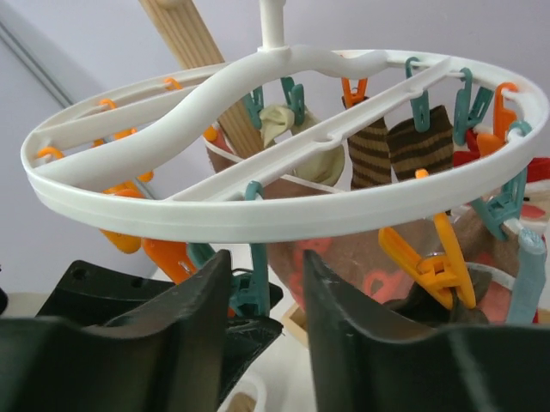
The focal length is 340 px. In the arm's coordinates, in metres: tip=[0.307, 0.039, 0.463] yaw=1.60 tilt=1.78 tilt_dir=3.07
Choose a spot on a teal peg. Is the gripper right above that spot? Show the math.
Teal peg: pixel (255, 287)
Going straight down, the gripper lands at: (266, 254)
Offset right in the picture ~ -0.013 m
Offset up in the picture ~ -0.003 m
Picture right, in the arm's axes = (cos(yaw), sin(yaw)) = (cos(1.60), sin(1.60)) = (-0.029, 1.000)
Picture up, in the arm's axes = (-sin(yaw), cos(yaw)) = (-1.000, -0.029)
Move = offset right * picture right + offset up * picture up = -0.013 * (-0.029, 1.000) + (-0.003) * (-1.000, -0.029) = (0.003, -0.013) m
New position = tip + move = (0.307, 0.039) + (0.003, -0.013) = (0.310, 0.026) m
Distance to move = sqrt(0.003**2 + (-0.013)**2) = 0.013 m
Lined up (within 0.02 m)? 0.013 < 0.02, so yes
